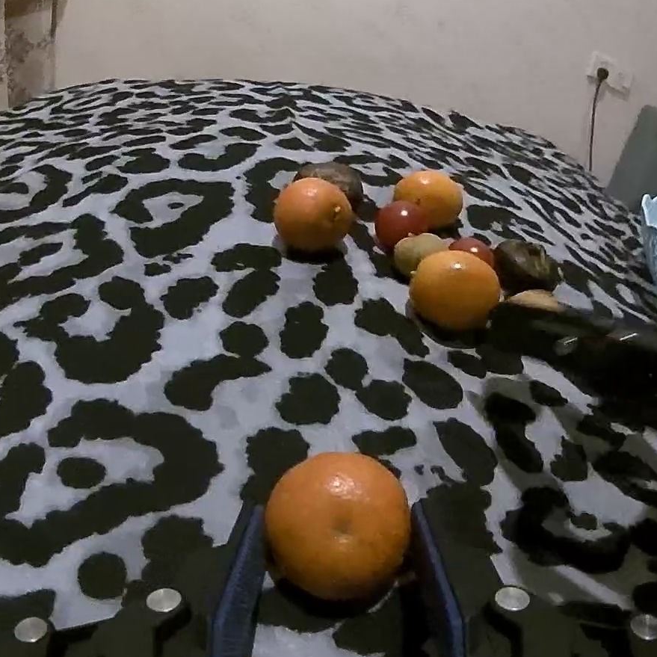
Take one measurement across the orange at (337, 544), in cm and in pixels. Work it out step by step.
Real span ≈ 3.7 cm
Edges: (337, 452), (337, 599)
Span in pixels = 599 − 452 = 147 px
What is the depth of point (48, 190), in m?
0.23
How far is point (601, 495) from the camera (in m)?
0.17
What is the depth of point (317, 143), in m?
0.32
